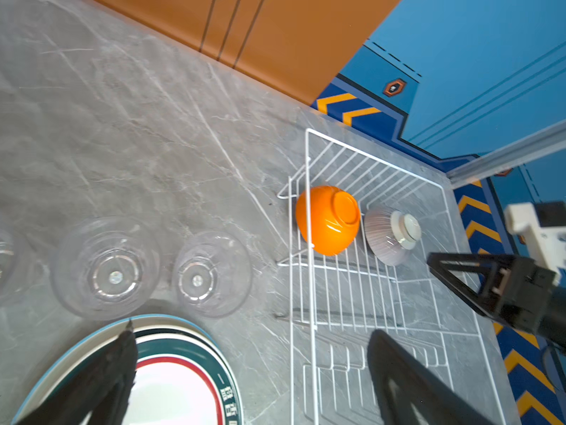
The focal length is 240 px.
[INFO] closer: the spot at pixel column 43, row 91 or the spot at pixel column 537, row 385: The spot at pixel column 43, row 91.
[INFO] the spot at pixel column 203, row 234 observed depth: 13.1 inches.
[INFO] closer one (the spot at pixel column 473, row 50, the spot at pixel column 136, row 79): The spot at pixel column 136, row 79.
[INFO] the spot at pixel column 119, row 29 z-depth: 14.0 inches.
[INFO] the spot at pixel column 43, row 91–the spot at pixel column 473, row 50 distance: 28.6 inches.
[INFO] the spot at pixel column 214, row 154 camera depth: 15.1 inches.
